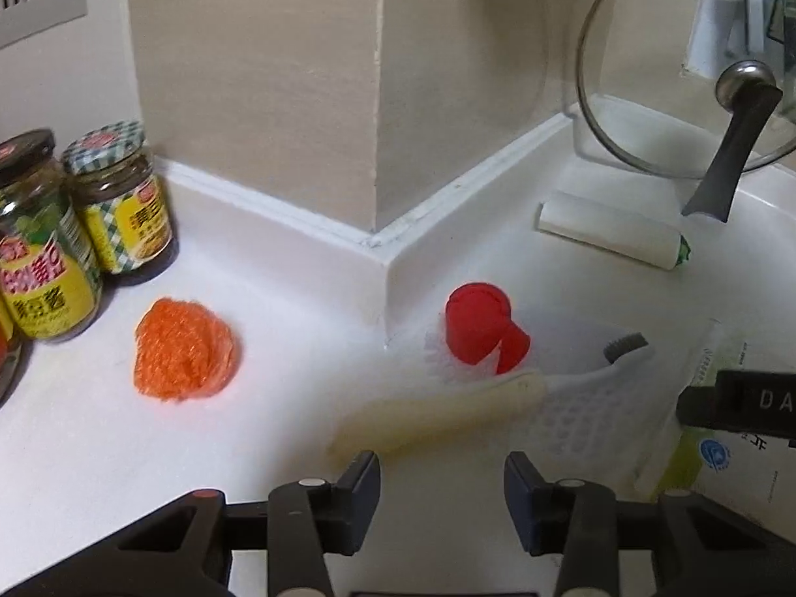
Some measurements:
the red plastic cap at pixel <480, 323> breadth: 35mm
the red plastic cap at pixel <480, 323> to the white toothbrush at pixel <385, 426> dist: 66mm
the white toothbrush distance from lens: 215mm
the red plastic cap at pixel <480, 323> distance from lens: 230mm
